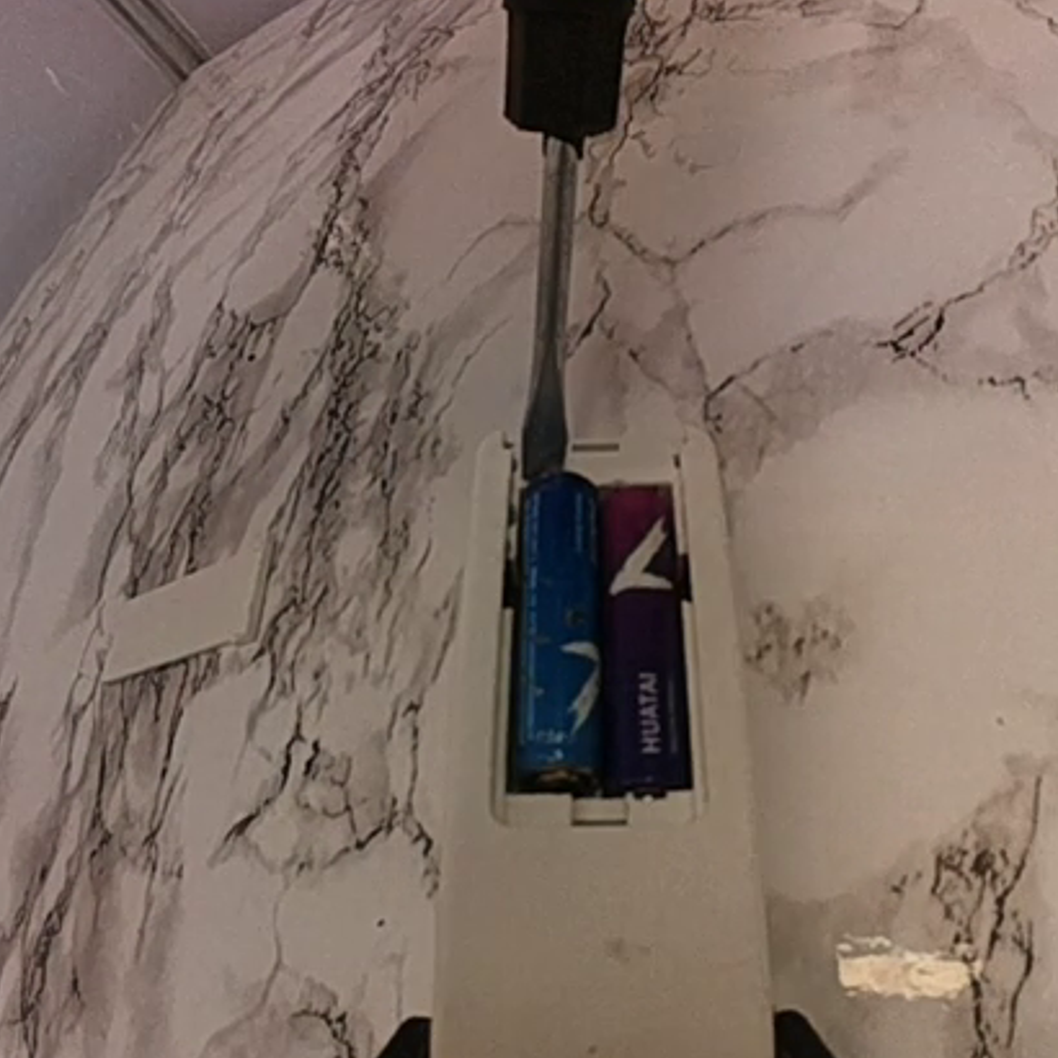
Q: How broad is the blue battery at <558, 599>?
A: 10 millimetres
